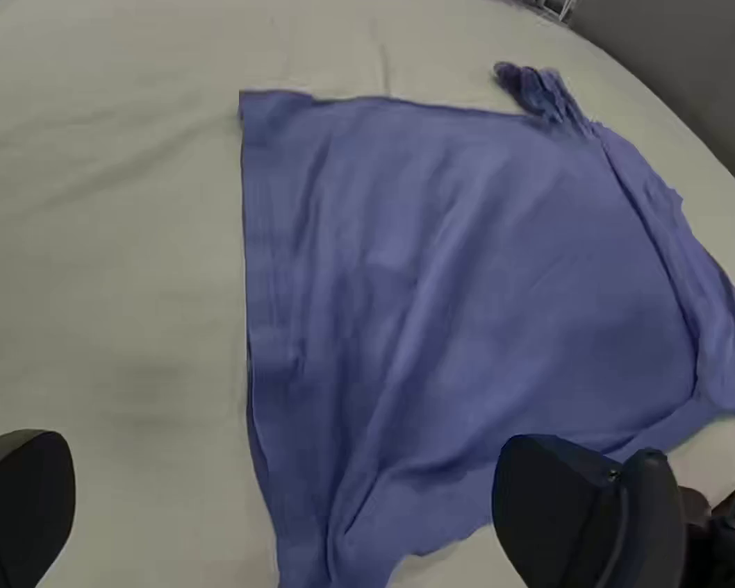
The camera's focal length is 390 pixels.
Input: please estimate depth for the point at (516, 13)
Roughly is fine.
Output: 106 centimeters.
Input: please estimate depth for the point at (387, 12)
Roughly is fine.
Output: 67 centimeters.
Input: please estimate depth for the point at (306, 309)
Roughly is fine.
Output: 24 centimeters.
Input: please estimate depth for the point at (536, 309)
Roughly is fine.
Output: 29 centimeters.
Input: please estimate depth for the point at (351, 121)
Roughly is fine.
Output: 37 centimeters.
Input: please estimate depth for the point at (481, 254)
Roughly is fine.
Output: 30 centimeters.
